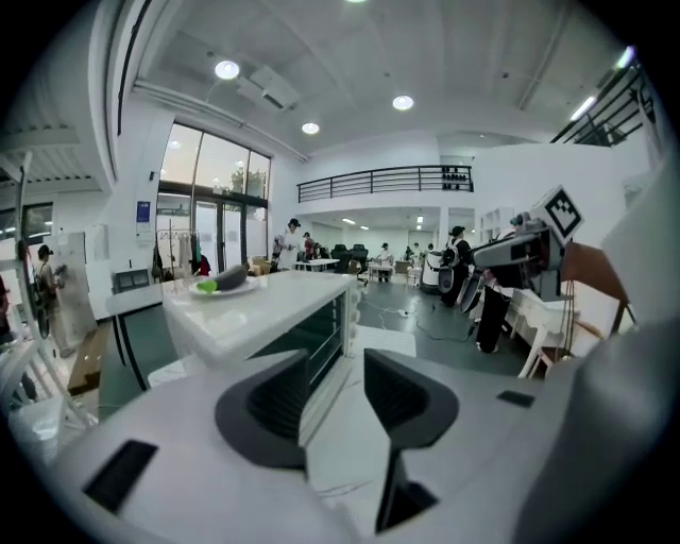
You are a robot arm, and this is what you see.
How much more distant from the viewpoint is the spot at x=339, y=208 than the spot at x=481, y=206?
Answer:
217cm
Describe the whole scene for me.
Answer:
A fisheye view from a gripper with two black fingers looks out over a bright, white-walled indoor workspace. A white table or cabinet with a plate on it stands just ahead, and several people are standing or working at tables further back. There are tall windows on the left, a railed upper level at the back and round lights on the ceiling.
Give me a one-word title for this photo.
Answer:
Workshop
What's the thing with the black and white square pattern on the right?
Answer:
It looks like a square fiducial marker mounted on a robotic gripper or similar device.
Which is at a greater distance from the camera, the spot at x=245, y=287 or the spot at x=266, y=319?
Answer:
the spot at x=245, y=287
